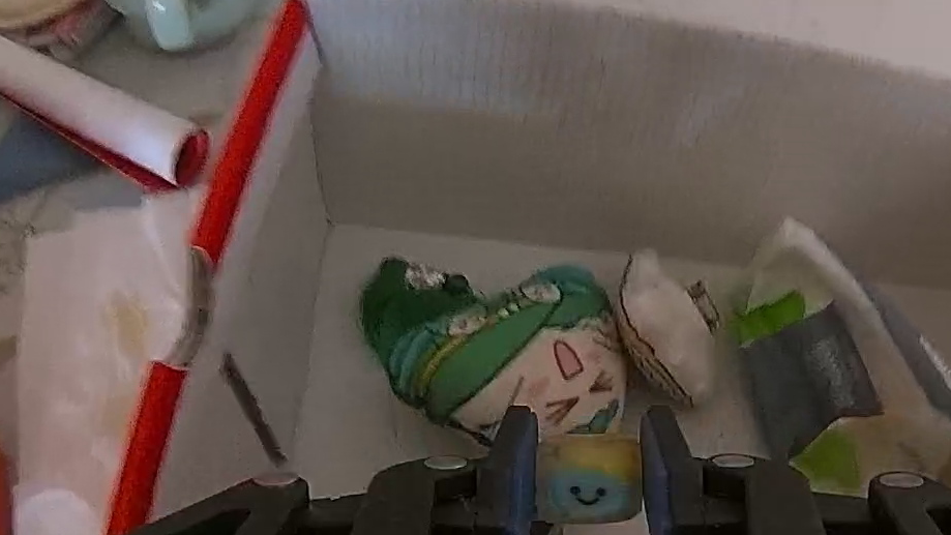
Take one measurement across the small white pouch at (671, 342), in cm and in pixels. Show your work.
True size ≈ 5.7 cm
Edges: (653, 251), (685, 408)
Apparent size = √((685 − 653)² + (408 − 251)²) = 160 px
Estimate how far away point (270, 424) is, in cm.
21.2
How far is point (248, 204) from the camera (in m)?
0.175
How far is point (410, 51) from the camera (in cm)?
22.6
